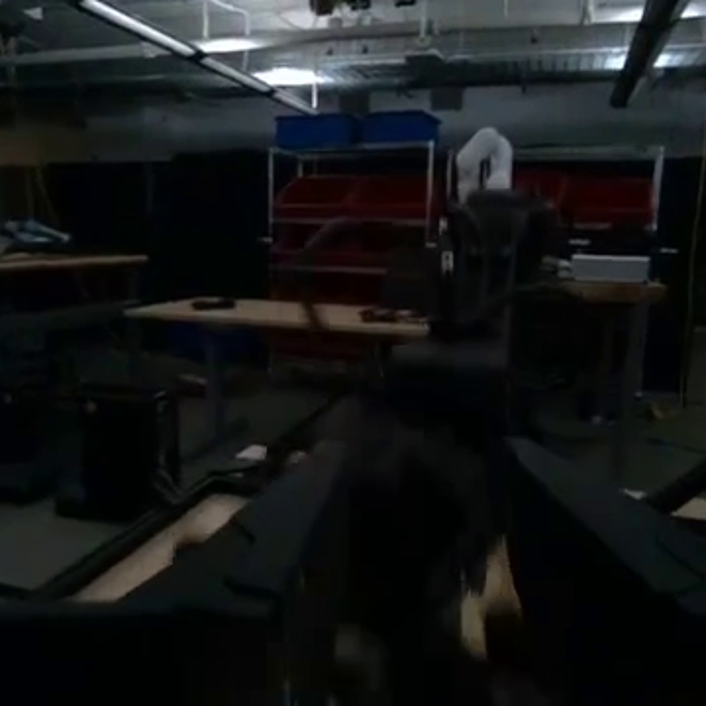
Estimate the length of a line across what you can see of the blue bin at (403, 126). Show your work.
Physical size ≈ 46.7 cm
Edge pixels: (361, 126), (438, 126)
Apparent size = 438 − 361 = 77 px
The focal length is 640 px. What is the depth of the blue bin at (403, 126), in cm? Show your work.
Distance from the camera = focal length × physical size ÷ apparent size = 640 × 46.7 ÷ 77 = 388.2 cm
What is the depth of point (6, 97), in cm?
493.3
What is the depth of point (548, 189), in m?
3.79
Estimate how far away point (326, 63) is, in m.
4.54
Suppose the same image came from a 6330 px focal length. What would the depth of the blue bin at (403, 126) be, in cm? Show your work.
Distance from the camera = focal length × physical size ÷ apparent size = 6330 × 46.7 ÷ 77 = 3839.1 cm
